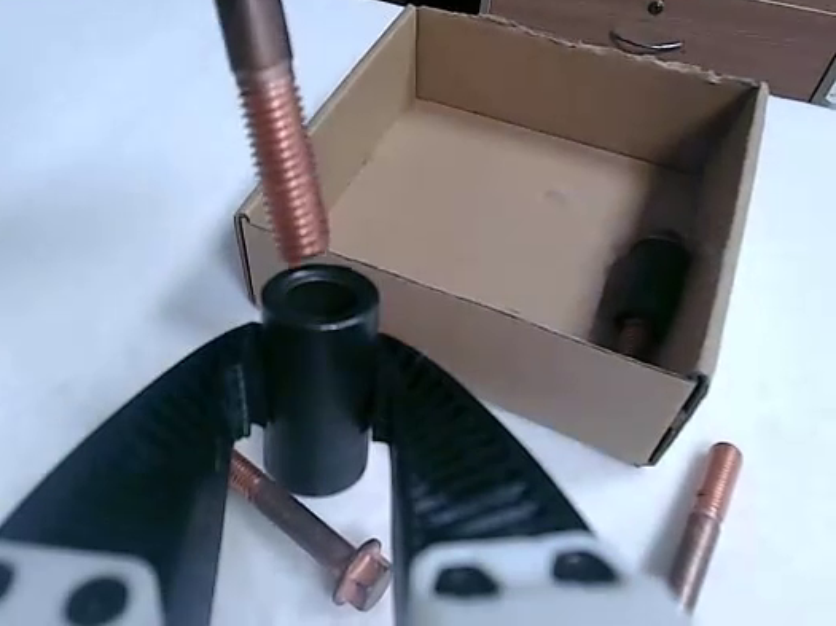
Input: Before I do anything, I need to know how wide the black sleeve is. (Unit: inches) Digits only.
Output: 0.8
